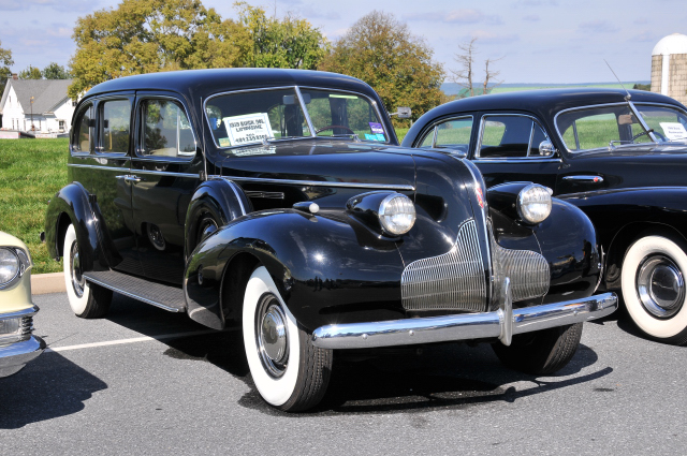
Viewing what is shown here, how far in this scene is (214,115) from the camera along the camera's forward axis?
5371 mm

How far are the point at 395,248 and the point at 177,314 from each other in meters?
3.49

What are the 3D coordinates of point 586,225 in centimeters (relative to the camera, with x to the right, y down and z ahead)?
(144, -1, 447)

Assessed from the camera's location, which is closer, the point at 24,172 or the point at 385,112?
the point at 385,112

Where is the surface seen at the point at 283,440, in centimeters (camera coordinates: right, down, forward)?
(-29, 102, 362)

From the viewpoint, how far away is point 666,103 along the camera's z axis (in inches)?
287

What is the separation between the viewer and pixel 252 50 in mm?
55406

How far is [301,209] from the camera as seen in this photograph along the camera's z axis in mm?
4234

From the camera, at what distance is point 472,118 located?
7398mm

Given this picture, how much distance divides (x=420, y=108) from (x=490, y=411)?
44.6 metres

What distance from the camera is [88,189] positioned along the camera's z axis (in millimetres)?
6598

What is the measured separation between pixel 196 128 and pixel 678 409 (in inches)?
138

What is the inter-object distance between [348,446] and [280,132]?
2606mm

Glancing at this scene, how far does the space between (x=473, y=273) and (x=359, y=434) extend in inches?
39.0

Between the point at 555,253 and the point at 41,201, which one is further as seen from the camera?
the point at 41,201

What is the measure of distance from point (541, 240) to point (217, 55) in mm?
50964

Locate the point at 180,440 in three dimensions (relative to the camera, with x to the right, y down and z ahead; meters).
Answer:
(-0.78, 1.02, 3.64)

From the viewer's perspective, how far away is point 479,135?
23.9ft

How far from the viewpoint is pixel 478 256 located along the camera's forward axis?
3914 mm

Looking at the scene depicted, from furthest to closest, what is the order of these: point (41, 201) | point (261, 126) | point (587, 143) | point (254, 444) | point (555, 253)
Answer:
point (41, 201), point (587, 143), point (261, 126), point (555, 253), point (254, 444)

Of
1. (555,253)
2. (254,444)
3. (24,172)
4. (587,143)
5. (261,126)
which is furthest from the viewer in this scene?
(24,172)

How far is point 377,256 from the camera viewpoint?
377cm

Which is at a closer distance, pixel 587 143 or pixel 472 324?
pixel 472 324
